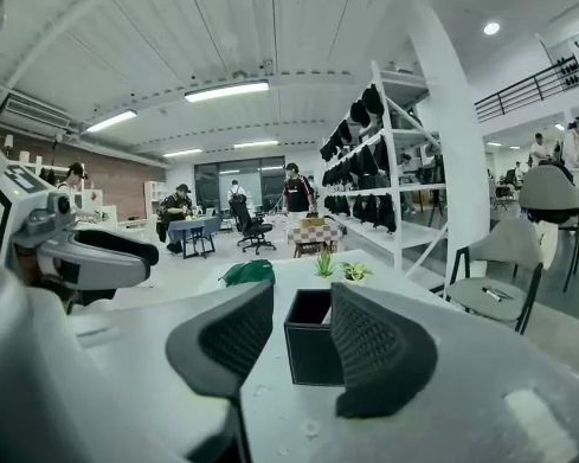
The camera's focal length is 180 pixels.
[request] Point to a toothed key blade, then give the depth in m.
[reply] Not found
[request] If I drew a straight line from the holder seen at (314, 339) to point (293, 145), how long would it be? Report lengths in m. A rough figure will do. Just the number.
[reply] 4.5
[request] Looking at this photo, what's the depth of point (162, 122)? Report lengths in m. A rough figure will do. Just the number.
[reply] 2.9
